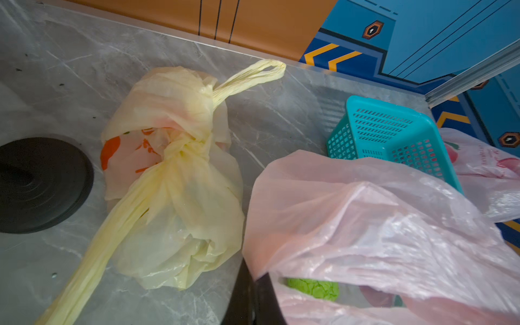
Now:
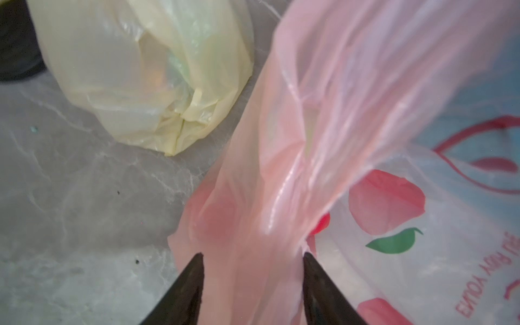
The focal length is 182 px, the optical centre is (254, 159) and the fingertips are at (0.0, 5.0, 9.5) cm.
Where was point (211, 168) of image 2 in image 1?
[210, 287]
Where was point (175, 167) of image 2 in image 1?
[181, 292]
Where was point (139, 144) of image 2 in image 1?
[160, 285]
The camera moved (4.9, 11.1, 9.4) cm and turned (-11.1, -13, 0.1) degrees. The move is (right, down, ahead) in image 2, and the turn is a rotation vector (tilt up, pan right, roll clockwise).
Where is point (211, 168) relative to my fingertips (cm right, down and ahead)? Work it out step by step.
Match in image 1: (210, 287)
Lens distortion: small, but non-square pixels can throw off triangulation
Depth by eye ≈ 20.3 cm
Right of the camera = (x − centre x) × depth ÷ focal length = (211 − 254) × 20.3 ÷ 182 = -4.8 cm
Down from the camera = (y − centre y) × depth ÷ focal length = (168 − 159) × 20.3 ÷ 182 = 1.0 cm
From the fingertips = (right, down, depth) − fingertips = (-4.8, 1.0, 20.3) − (0.0, 5.0, 9.5) = (-4.8, -4.0, 10.8) cm
Is that point where the fingertips would close? no
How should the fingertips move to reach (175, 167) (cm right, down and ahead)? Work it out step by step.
Match in image 1: (181, 292)
Lens distortion: small, but non-square pixels can throw off triangulation
Depth by eye ≈ 20.1 cm
Right of the camera = (x − centre x) × depth ÷ focal length = (175 − 254) × 20.1 ÷ 182 = -8.7 cm
Down from the camera = (y − centre y) × depth ÷ focal length = (167 − 159) × 20.1 ÷ 182 = 0.9 cm
From the fingertips = (right, down, depth) − fingertips = (-8.7, 0.9, 20.1) − (0.0, 5.0, 9.5) = (-8.7, -4.1, 10.6) cm
Is that point where the fingertips would close? no
